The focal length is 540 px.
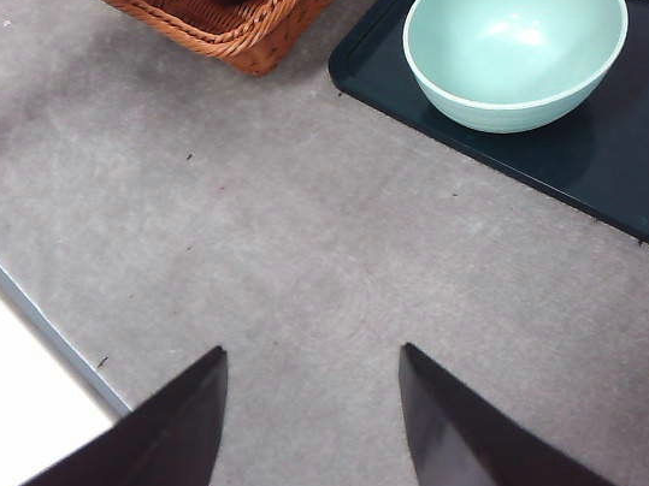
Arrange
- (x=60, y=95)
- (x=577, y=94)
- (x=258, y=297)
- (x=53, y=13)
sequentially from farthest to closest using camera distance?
(x=53, y=13), (x=60, y=95), (x=258, y=297), (x=577, y=94)

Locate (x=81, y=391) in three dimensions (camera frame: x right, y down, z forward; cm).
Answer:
(-15.5, 9.5, 34.6)

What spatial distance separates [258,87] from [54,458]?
290mm

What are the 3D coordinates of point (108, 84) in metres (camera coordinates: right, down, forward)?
(-0.185, -0.136, 0.460)

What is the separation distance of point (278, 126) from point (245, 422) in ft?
0.679

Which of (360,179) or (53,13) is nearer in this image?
(360,179)

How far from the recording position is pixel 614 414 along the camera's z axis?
0.271m

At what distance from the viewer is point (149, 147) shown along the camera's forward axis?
0.419 metres

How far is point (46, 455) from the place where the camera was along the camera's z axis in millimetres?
333

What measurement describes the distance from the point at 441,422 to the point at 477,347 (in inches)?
8.59

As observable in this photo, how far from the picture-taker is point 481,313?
0.306m

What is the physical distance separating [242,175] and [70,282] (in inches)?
5.67

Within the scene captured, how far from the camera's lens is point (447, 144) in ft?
1.170

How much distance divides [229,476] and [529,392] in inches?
6.57

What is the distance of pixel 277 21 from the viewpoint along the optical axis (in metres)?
0.365

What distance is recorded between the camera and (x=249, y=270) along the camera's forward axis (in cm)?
35.2

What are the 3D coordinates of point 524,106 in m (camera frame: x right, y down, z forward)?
(0.105, -0.072, 0.287)

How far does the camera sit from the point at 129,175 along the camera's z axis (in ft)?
1.353

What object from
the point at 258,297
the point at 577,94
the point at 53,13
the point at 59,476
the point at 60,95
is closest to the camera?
the point at 59,476

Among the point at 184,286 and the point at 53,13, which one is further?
the point at 53,13

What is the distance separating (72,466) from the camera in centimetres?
7.6

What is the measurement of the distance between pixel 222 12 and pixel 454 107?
0.245 metres

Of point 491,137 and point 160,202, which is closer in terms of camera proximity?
point 491,137
